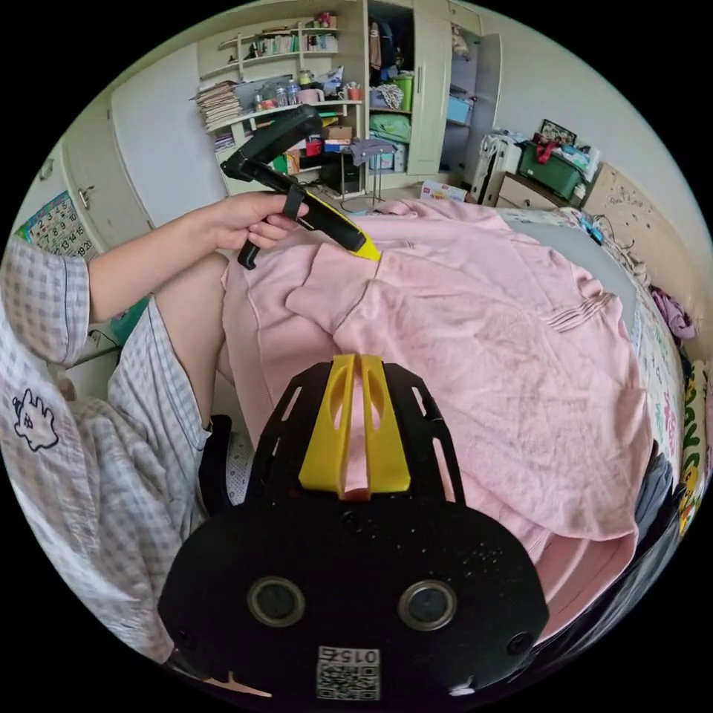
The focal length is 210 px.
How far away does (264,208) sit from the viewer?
208mm

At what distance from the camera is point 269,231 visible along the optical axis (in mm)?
240

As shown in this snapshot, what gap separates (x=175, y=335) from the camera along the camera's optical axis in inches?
10.92

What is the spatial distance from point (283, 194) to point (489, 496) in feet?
1.327

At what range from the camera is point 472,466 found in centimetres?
16.1

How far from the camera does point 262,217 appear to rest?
0.724ft

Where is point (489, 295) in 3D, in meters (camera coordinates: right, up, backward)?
(0.201, 0.097, -0.263)

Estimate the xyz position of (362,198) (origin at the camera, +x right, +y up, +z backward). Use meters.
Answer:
(0.086, 1.669, -1.771)

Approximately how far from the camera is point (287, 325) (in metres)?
0.239

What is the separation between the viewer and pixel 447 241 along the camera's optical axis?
1.124ft

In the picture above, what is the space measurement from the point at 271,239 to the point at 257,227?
0.027 m

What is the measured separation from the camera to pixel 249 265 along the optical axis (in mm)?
271

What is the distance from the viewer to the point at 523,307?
0.843ft

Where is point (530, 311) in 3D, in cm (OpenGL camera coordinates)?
(27.5, 7.7, -25.2)

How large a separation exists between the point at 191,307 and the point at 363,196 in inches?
88.47
